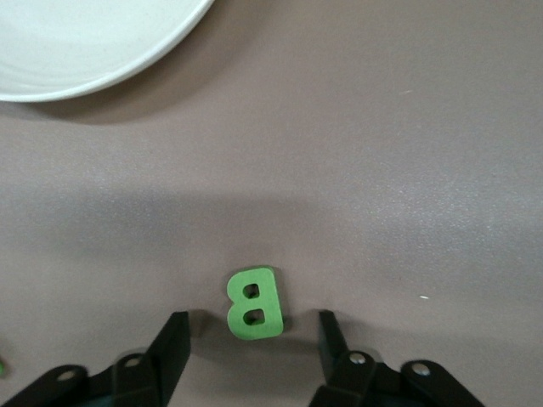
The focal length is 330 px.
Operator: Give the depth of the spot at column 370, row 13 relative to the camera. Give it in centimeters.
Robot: around 15.7cm
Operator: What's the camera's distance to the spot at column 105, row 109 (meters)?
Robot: around 0.167m
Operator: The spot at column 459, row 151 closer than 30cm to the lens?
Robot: yes
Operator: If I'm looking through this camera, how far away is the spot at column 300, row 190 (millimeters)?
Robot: around 157mm
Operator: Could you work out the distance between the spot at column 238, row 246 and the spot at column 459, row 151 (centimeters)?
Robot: around 11.3cm
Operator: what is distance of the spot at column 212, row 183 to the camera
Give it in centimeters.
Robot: around 16.1cm
